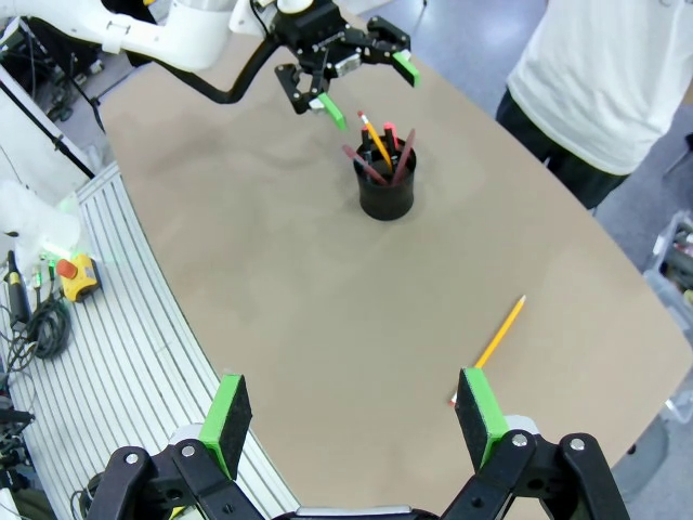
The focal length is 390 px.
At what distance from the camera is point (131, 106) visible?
74.3 cm

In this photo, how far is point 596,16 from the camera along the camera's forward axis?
0.46 m

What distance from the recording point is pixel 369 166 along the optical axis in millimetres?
518

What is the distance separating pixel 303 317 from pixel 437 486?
29.6 cm

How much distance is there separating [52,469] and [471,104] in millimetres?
1154

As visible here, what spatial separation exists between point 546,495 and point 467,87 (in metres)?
2.10

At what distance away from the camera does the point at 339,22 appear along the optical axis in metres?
0.37

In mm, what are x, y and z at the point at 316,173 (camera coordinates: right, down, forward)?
(-49, -155, 621)

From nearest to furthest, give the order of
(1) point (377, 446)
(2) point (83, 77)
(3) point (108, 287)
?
(1) point (377, 446)
(3) point (108, 287)
(2) point (83, 77)

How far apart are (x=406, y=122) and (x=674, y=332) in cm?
57.0

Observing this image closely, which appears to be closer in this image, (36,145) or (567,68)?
(567,68)

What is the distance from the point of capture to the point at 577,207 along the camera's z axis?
0.55 metres

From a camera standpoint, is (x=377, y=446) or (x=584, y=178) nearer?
(x=377, y=446)

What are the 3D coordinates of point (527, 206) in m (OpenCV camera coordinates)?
(0.280, -0.099, 0.562)

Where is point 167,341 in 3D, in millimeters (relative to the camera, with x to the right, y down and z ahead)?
(-346, 138, 699)

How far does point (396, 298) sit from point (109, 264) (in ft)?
2.11

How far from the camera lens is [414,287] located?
1.780 feet

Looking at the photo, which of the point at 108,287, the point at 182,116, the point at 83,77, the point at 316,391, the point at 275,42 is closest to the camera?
the point at 275,42

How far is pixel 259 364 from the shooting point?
53.2 cm

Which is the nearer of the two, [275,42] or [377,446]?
[275,42]

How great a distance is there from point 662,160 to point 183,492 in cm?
236.0

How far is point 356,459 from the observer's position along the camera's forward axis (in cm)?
47.6

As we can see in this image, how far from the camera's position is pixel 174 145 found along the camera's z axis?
68.2cm
